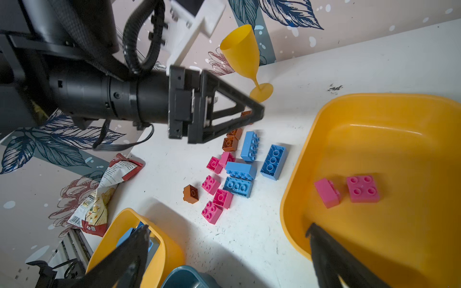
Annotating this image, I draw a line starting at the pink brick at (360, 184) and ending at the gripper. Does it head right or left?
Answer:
left
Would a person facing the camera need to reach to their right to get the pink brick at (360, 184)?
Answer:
no
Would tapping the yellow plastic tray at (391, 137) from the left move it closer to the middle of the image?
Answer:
no
